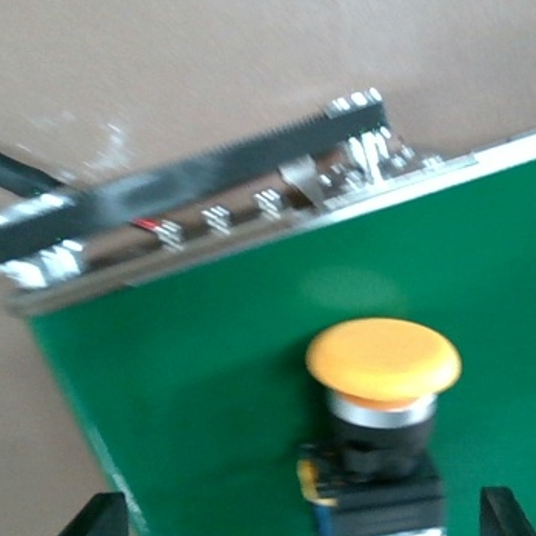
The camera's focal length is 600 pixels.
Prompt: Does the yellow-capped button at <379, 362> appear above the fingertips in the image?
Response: Yes.

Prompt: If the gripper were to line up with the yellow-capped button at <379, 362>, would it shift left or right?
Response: With the gripper as reference, the yellow-capped button at <379, 362> sits to the right.

